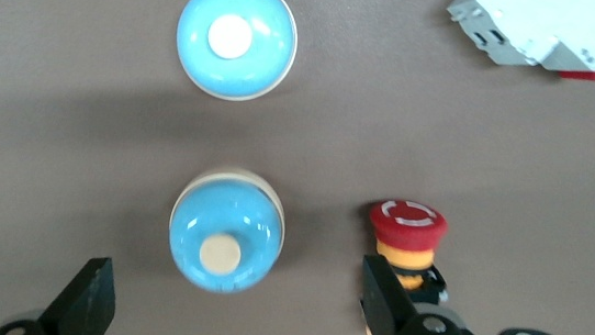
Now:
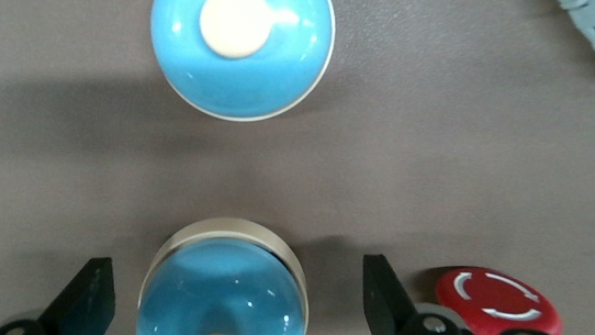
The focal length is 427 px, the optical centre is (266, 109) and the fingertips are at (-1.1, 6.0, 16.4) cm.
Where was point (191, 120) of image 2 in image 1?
[203, 100]
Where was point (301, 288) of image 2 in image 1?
[278, 211]
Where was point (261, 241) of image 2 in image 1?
[252, 180]
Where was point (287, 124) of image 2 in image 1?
[267, 102]
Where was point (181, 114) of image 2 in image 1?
[196, 97]
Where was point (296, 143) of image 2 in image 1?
[275, 115]
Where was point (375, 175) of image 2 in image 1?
[330, 137]
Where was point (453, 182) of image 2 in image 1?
[383, 141]
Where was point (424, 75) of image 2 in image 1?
[361, 67]
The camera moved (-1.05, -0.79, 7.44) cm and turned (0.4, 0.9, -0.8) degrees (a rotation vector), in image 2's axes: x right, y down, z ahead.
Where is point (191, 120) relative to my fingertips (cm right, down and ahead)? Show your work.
In image 1: (203, 100)
Lens distortion: small
Corrected for the turn = (203, 100) rotated by (-0.4, -0.9, 0.8) degrees = (196, 102)
Parallax in y = 102 − 120 = -18 px
Pixels from centre = 102 − 109 = -7 px
Depth = (focal length × move down − pixels from centre × move ahead) / parallax = (427 × (-0.79) − (-7) × 7.44) / (-18) = (-337.33 − (-52.08)) / (-18) = -285.25 / (-18) = 15.8 cm
Right of the camera = (x − centre x) × depth / focal length = (191 − 266) × 15.8 / 427 = -2.8 cm
Down from the camera = (y − centre y) × depth / focal length = (120 − 109) × 15.8 / 427 = 0.4 cm
Offset = (right, down, depth) − fingertips = (-2.8, 0.4, 15.8) − (-1.1, 6.0, 16.4) = (-1.7, -5.6, -0.6) cm
Between the fingers? no
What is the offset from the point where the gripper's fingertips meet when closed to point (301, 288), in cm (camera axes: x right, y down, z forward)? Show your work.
In image 1: (278, 211)
Lens distortion: small
Corrected for the turn = (278, 211) rotated by (-0.4, -0.9, 0.8) degrees = (270, 214)
Parallax in y = 214 − 288 = -74 px
Pixels from centre = 214 − 109 = 105 px
Depth = (focal length × move down − pixels from centre × move ahead) / parallax = (427 × (-0.79) − 105 × 7.44) / (-74) = (-337.33 − 781.2) / (-74) = -1118.53 / (-74) = 15.1 cm
Right of the camera = (x − centre x) × depth / focal length = (301 − 266) × 15.1 / 427 = 1.2 cm
Down from the camera = (y − centre y) × depth / focal length = (288 − 109) × 15.1 / 427 = 6.3 cm
Offset = (right, down, depth) − fingertips = (1.2, 6.3, 15.1) − (-1.1, 6.0, 16.4) = (2.3, 0.3, -1.3) cm
Between the fingers? maybe
